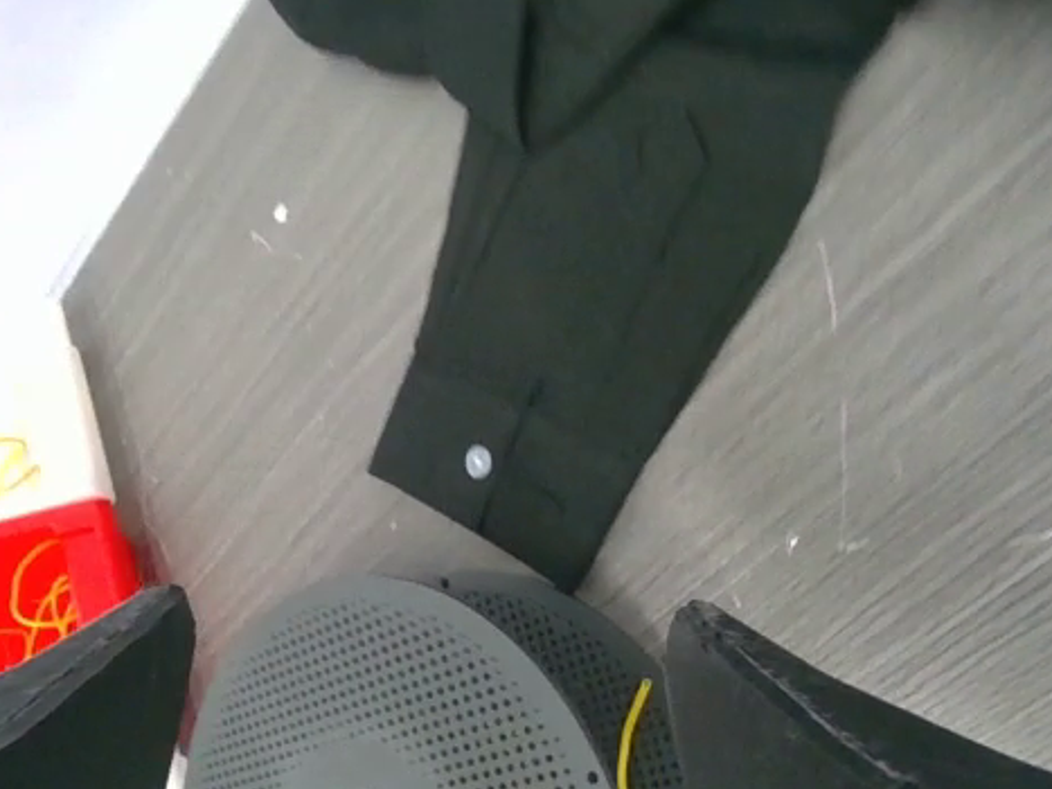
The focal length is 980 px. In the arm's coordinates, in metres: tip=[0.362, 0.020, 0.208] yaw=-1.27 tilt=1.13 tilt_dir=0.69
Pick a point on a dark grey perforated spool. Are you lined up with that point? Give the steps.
Dark grey perforated spool: at (386, 717)
Where the gripper would land if it went straight down: (822, 616)
Error right in the image ≈ -0.122 m
Error up in the image ≈ -0.033 m
Image right, in the arm's axes = (cos(yaw), sin(yaw)) = (cos(-1.27), sin(-1.27)) = (0.296, -0.955)
Image up, in the arm's axes = (-sin(yaw), cos(yaw)) = (0.955, 0.296)
Move = error right × image right + error up × image up = -0.122 × (0.296, -0.955) + (-0.033) × (0.955, 0.296) = (-0.068, 0.107) m
Goal = tip + move = (0.362, 0.020) + (-0.068, 0.107) = (0.294, 0.127) m
Length of the move = √((-0.068)² + 0.107²) = 0.127 m
Lined up (within 0.02 m)? 0.127 ≥ 0.02, so no
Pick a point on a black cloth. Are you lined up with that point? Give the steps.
Black cloth: at (649, 73)
Where the gripper would land if it went straight down: (822, 616)
Error right in the image ≈ -0.044 m
Error up in the image ≈ 0.184 m
Image right, in the arm's axes = (cos(yaw), sin(yaw)) = (cos(-1.27), sin(-1.27)) = (0.296, -0.955)
Image up, in the arm's axes = (-sin(yaw), cos(yaw)) = (0.955, 0.296)
Move = error right × image right + error up × image up = -0.044 × (0.296, -0.955) + 0.184 × (0.955, 0.296) = (0.163, 0.096) m
Goal = tip + move = (0.362, 0.020) + (0.163, 0.096) = (0.525, 0.116) m
Length of the move = √(0.163² + 0.096²) = 0.189 m
Lined up (within 0.02 m)? 0.189 ≥ 0.02, so no
